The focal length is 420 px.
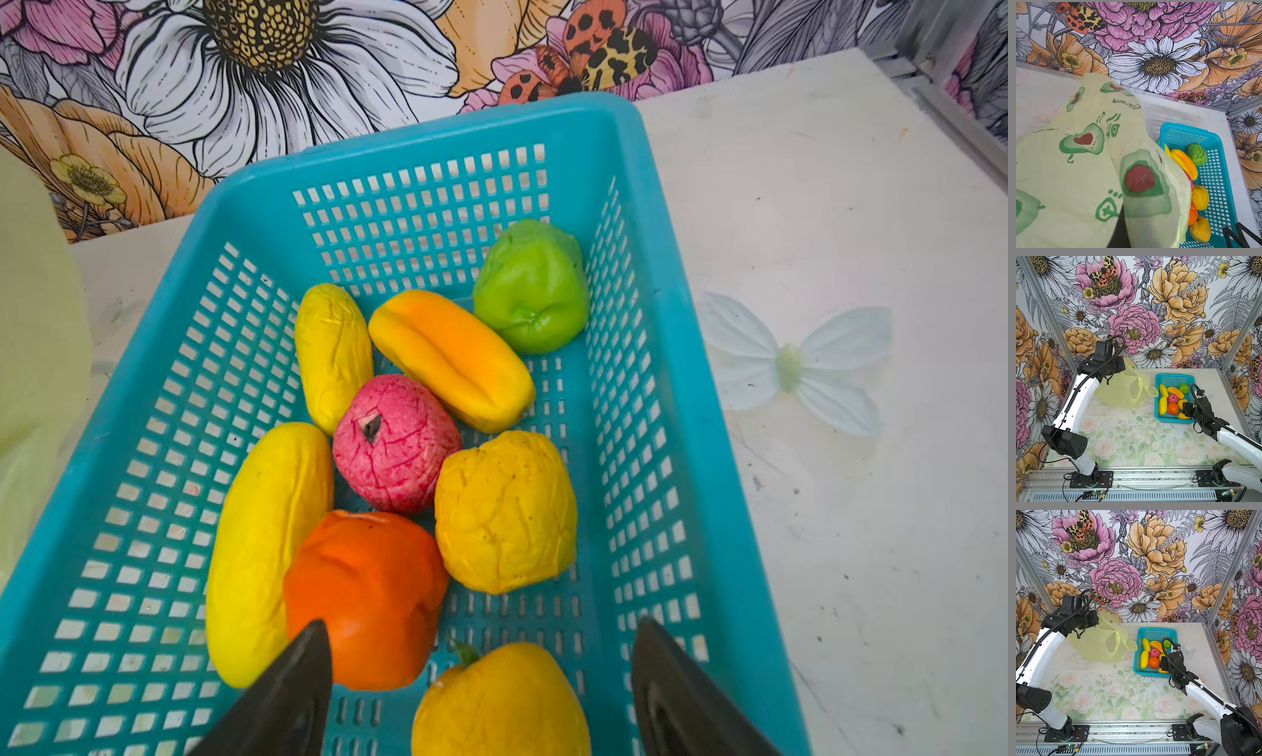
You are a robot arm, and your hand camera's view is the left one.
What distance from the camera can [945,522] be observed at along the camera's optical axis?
209 millimetres

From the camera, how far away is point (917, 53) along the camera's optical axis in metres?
0.419

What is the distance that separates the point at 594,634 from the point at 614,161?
0.222 m

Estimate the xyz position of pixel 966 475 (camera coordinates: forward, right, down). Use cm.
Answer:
(21.8, 22.4, 4.5)

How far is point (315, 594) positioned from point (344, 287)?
221mm

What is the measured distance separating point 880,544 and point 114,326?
23.29 inches

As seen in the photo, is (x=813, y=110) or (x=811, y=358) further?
(x=813, y=110)

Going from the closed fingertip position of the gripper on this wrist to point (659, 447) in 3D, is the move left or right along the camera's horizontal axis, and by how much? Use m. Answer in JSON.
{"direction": "right", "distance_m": 0.063}

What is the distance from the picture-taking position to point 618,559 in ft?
0.637

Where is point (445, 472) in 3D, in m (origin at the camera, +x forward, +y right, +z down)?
(0.187, -0.027, 0.040)

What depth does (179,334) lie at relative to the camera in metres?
0.226

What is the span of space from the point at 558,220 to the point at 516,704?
0.790ft

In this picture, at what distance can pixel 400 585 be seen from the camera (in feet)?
0.528

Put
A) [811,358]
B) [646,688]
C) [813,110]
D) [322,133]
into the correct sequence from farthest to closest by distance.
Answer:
[322,133]
[813,110]
[811,358]
[646,688]

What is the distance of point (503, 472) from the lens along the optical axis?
17.8 centimetres

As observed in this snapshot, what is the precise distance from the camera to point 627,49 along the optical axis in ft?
1.356

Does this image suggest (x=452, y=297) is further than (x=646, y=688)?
Yes

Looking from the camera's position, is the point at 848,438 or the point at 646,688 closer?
the point at 646,688

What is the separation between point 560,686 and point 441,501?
80 mm

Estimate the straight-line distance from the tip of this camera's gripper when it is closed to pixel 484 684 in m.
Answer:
0.075

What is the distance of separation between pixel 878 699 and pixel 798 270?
224mm

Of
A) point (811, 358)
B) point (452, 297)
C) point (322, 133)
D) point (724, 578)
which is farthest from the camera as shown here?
point (322, 133)

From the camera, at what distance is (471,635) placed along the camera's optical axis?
20.8cm

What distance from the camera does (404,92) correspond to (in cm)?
41.9

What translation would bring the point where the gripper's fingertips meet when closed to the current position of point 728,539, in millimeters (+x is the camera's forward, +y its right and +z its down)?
(31, 70, -12)

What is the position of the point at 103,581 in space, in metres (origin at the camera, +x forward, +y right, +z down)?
(0.167, -0.172, 0.081)

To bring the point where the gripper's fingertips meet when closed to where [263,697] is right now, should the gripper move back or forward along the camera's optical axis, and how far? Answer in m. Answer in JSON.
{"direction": "back", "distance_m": 0.028}
